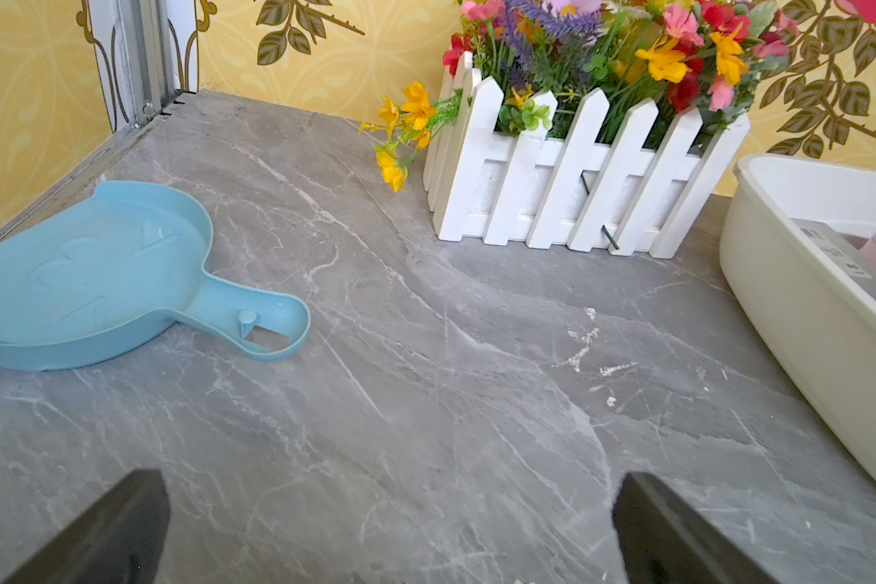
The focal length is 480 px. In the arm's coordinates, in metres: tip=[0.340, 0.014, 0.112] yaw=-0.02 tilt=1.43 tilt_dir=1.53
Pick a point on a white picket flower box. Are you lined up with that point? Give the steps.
White picket flower box: pixel (532, 190)
Going straight down, the gripper lands: below the picture
Error right in the picture ≈ 0.121 m
Error up in the picture ≈ 0.252 m
Picture right, in the arm's axes = (cos(yaw), sin(yaw)) = (cos(-0.02), sin(-0.02)) = (1.000, -0.020)
Picture up, in the arm's axes = (-sin(yaw), cos(yaw)) = (0.020, 1.000)
Move = error right × picture right + error up × picture up = 0.121 × (1.000, -0.020) + 0.252 × (0.020, 1.000) = (0.126, 0.250) m
Target = tip + move = (0.340, 0.014) + (0.126, 0.250) = (0.466, 0.264) m
Length of the move = √(0.126² + 0.250²) = 0.280 m
Lined up (within 0.02 m)? 0.280 ≥ 0.02, so no
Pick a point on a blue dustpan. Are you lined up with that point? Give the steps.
Blue dustpan: pixel (54, 302)
Going straight down, the gripper lands: below the picture
Error right in the picture ≈ -0.166 m
Error up in the picture ≈ 0.144 m
Picture right, in the arm's axes = (cos(yaw), sin(yaw)) = (cos(-0.02), sin(-0.02)) = (1.000, -0.020)
Picture up, in the arm's axes = (-sin(yaw), cos(yaw)) = (0.020, 1.000)
Move = error right × picture right + error up × picture up = -0.166 × (1.000, -0.020) + 0.144 × (0.020, 1.000) = (-0.163, 0.147) m
Target = tip + move = (0.340, 0.014) + (-0.163, 0.147) = (0.177, 0.161) m
Length of the move = √((-0.163)² + 0.147²) = 0.219 m
Lined up (within 0.02 m)? 0.219 ≥ 0.02, so no
